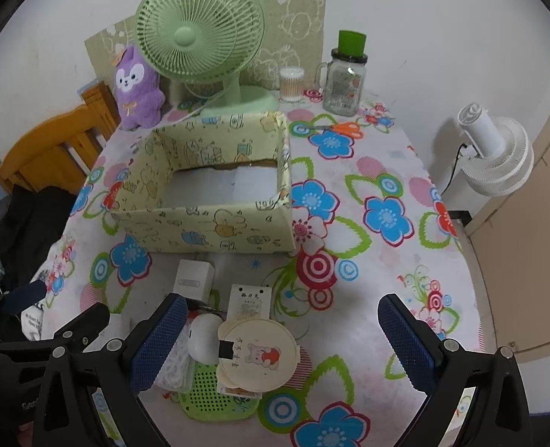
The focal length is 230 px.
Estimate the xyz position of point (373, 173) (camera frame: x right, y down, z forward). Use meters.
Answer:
(0.161, -0.084, 0.348)

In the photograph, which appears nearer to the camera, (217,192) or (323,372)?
(323,372)

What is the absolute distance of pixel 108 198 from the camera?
1.148 feet

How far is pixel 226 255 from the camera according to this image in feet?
0.92

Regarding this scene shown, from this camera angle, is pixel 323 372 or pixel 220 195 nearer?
pixel 323 372

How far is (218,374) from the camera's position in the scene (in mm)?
174

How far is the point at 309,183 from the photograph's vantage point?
0.34m

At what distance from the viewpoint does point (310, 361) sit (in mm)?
211

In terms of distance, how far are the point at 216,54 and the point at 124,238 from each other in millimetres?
309

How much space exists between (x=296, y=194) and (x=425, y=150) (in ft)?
2.17

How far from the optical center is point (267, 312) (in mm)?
223

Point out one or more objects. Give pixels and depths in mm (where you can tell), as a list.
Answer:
- green fan (200, 40): 235 mm
- glass jar (344, 83)
- round cream disc (260, 354): 186 mm
- white adapter (249, 301): 230 mm
- white mouse (204, 335): 196 mm
- purple plush toy (137, 89): 380 mm

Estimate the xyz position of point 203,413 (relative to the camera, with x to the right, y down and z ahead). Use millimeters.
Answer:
(-79, 201, 173)

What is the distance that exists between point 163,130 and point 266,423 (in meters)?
0.39

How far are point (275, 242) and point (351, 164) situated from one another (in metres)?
0.20

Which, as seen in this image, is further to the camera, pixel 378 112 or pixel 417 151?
pixel 417 151

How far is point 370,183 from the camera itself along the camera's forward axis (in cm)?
33.5

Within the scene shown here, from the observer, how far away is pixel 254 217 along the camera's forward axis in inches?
8.10
